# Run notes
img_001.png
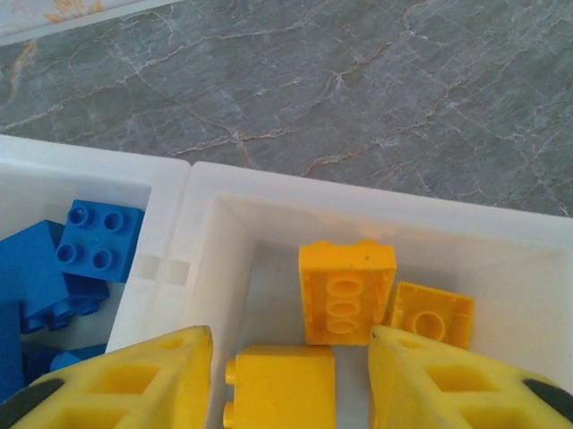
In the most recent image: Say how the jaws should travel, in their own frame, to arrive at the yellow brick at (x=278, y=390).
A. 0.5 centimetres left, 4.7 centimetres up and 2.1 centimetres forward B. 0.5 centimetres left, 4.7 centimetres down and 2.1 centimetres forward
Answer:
B
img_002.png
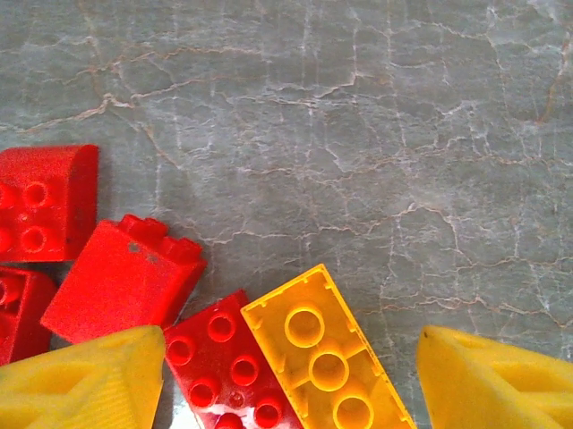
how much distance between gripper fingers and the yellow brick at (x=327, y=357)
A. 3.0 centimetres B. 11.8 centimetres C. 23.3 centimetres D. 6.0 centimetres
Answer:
A
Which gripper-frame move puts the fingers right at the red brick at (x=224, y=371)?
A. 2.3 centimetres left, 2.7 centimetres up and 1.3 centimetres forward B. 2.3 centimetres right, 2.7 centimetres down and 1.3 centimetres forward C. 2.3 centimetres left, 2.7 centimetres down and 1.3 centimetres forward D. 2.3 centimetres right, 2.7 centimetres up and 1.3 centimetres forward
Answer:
C
